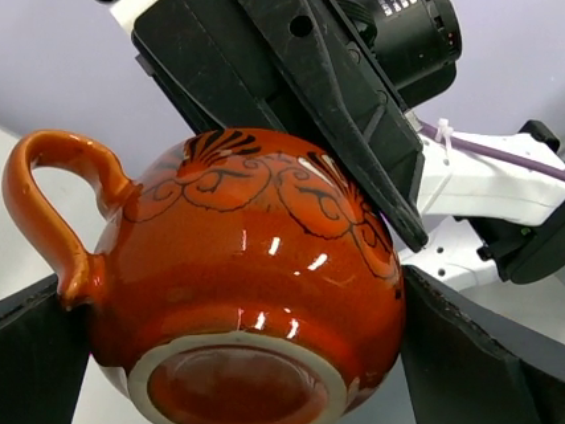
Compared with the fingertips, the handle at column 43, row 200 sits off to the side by 47 mm to the left.
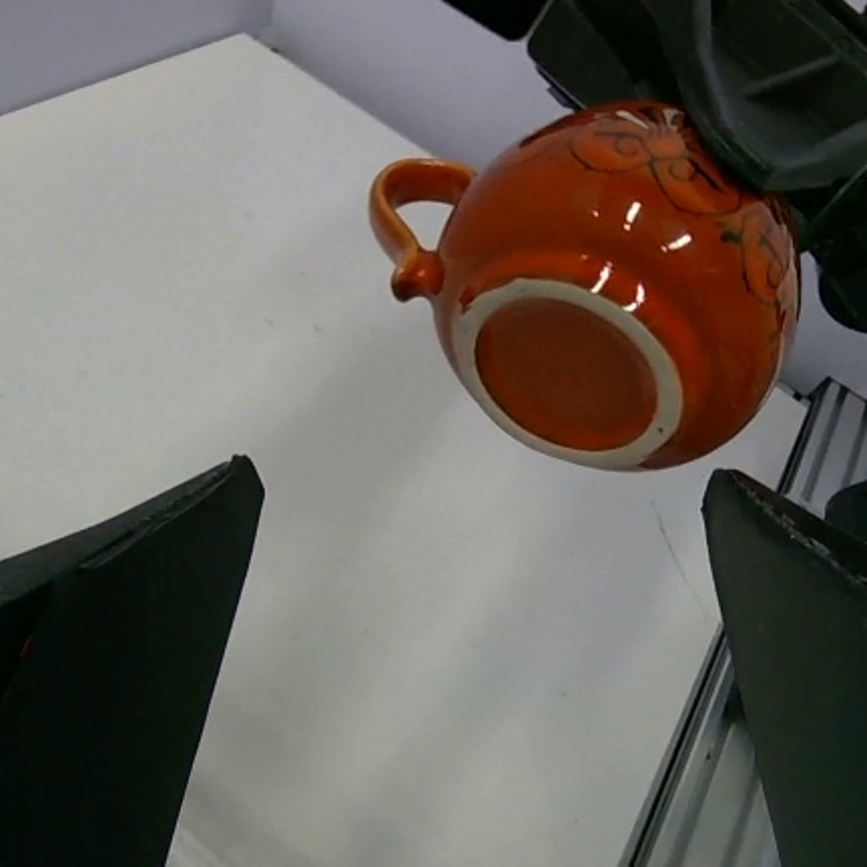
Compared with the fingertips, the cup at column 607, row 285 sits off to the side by 23 mm to the right.
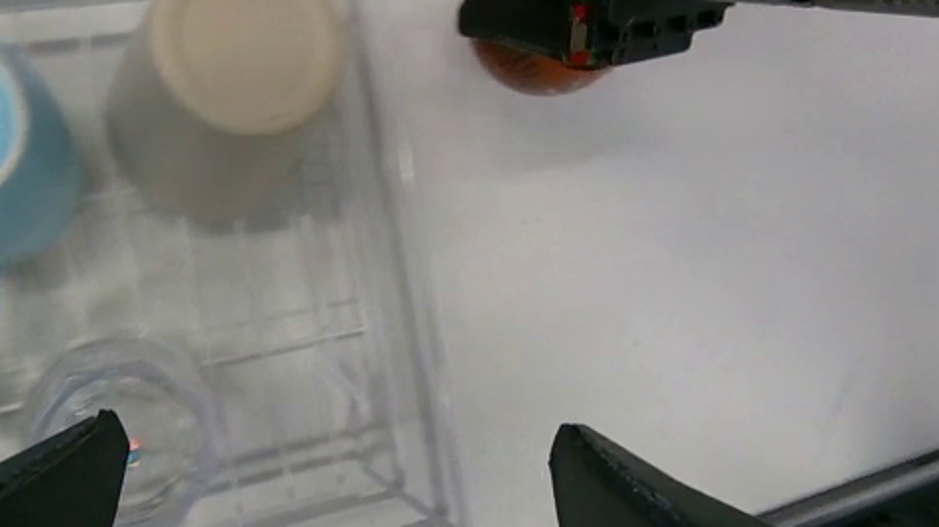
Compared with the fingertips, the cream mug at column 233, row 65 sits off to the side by 36 mm to the left.
